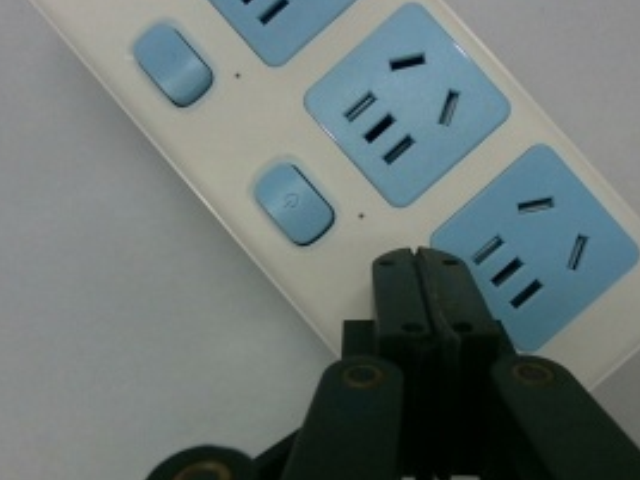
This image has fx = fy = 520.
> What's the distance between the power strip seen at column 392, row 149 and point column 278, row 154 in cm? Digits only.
2.6
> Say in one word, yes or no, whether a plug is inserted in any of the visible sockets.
No
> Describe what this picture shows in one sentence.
A dark, closed gripper is positioned over a white power strip with blue sockets and blue switches, lying on a plain grey surface.
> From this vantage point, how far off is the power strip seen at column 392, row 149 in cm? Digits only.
11.4
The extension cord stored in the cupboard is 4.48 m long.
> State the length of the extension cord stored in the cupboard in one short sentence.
The extension cord is 4.48 m long.
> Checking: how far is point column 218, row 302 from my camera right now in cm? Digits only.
15.0
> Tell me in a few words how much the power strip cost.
Can't tell from the photo.
